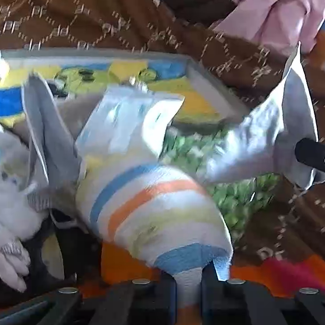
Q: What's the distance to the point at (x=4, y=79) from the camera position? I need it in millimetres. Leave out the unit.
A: 475
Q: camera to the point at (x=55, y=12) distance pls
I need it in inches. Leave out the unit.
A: 23.7
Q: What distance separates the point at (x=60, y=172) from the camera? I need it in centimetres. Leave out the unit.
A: 20.7
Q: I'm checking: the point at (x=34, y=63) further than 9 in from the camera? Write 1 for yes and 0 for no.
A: 1
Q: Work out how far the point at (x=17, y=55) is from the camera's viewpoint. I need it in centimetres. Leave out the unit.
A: 50.5
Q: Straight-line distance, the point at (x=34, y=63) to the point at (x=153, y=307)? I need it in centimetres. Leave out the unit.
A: 52.6
